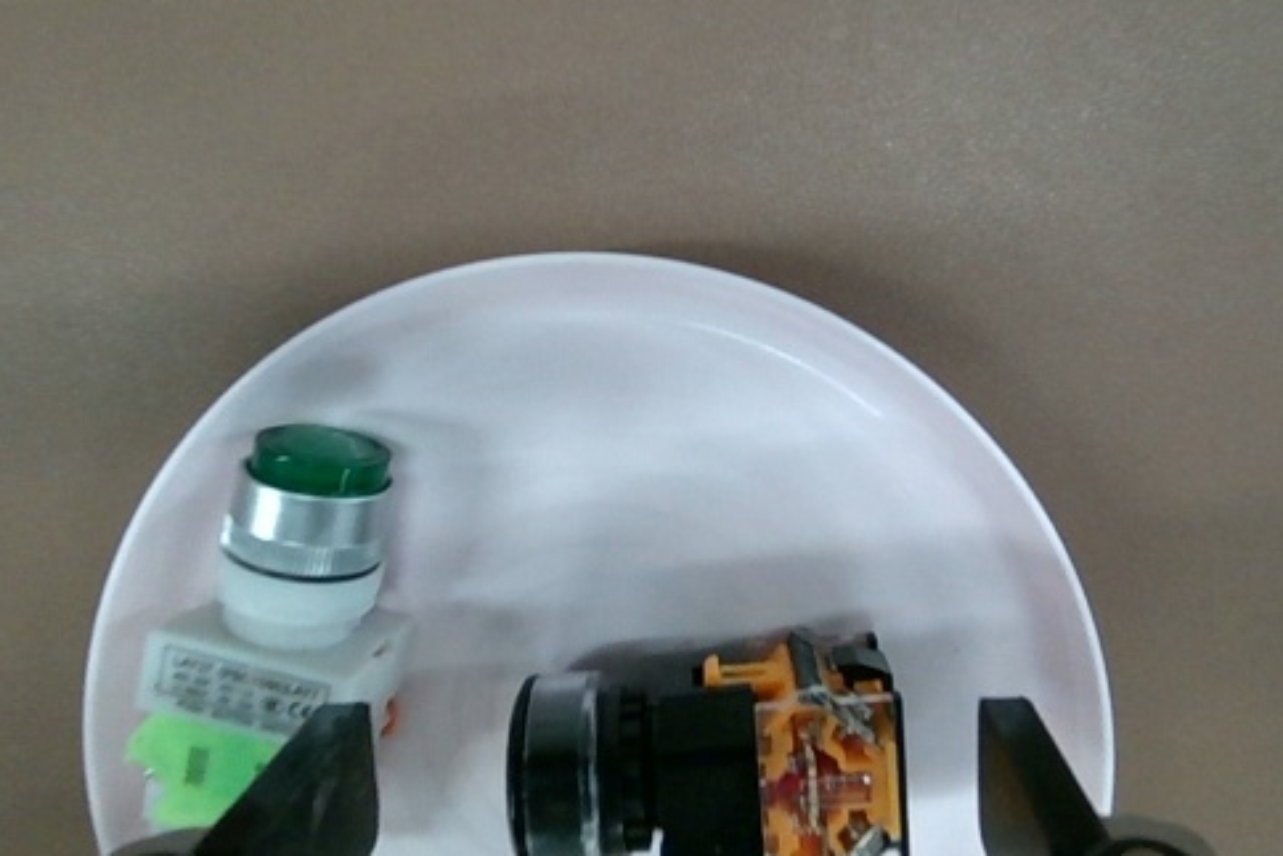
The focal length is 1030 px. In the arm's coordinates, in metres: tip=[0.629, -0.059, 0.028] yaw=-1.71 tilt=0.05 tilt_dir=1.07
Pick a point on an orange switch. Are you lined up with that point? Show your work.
Orange switch: pixel (732, 767)
Going straight down, the gripper lands at: (694, 630)
Gap right in the image ≈ 0.009 m
Gap up in the image ≈ -0.014 m
Image right, in the arm's axes = (cos(yaw), sin(yaw)) = (cos(-1.71), sin(-1.71)) = (-0.139, -0.990)
Image up, in the arm's axes = (-sin(yaw), cos(yaw)) = (0.990, -0.139)
Move = gap right × image right + gap up × image up = 0.009 × (-0.139, -0.990) + (-0.014) × (0.990, -0.139) = (-0.015, -0.007) m
New position = tip + move = (0.629, -0.059) + (-0.015, -0.007) = (0.614, -0.066) m
Length of the move = √((-0.015)² + (-0.007)²) = 0.017 m
Lined up (within 0.02 m)? 0.017 < 0.02, so yes
